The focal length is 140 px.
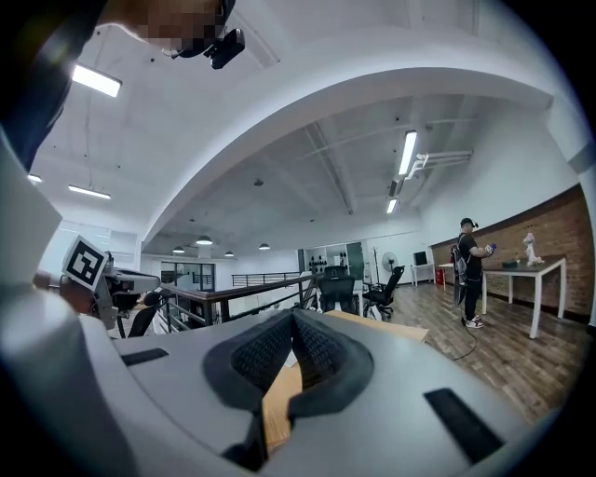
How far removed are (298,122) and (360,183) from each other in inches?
143.15

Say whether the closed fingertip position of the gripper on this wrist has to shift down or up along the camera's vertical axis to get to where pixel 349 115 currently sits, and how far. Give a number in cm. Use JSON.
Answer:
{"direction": "up", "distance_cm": 212.8}

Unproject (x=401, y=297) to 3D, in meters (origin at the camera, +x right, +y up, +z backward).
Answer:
(2.988, -1.586, -3.237)

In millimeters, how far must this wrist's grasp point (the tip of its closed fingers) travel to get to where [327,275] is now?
1904

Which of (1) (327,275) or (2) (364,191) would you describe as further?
(2) (364,191)

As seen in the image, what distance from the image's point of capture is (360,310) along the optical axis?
196.3cm

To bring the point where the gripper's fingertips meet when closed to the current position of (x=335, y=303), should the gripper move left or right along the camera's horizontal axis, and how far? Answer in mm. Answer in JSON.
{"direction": "right", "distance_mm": 569}

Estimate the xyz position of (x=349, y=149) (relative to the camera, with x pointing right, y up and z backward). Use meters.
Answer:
(1.137, 1.926, -2.534)

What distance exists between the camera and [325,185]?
386.4cm

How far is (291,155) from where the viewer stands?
273.3cm

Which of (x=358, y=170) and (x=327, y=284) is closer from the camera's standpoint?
(x=327, y=284)

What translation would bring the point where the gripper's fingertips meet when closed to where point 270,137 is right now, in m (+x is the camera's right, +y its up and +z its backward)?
(-0.183, 0.847, -0.816)

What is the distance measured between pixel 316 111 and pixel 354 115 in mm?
1792

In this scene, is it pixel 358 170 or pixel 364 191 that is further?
pixel 364 191

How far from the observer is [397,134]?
1.976 metres

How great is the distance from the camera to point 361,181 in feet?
11.943

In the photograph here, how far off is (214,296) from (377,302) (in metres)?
2.762

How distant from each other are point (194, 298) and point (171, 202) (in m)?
1.513

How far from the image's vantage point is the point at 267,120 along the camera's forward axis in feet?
2.559

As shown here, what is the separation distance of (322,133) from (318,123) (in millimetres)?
224

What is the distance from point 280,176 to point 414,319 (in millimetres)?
4218

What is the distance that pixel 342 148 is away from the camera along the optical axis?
8.268 ft

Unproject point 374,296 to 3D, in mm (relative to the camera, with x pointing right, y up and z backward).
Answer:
(1574, -1102, -2465)

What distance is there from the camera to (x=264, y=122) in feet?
2.598

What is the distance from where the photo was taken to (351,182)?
3686 mm

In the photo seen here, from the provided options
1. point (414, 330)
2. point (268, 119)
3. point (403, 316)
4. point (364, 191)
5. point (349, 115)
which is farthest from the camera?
point (364, 191)

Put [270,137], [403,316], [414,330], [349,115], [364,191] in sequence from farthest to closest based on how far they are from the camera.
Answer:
[364,191], [403,316], [349,115], [270,137], [414,330]
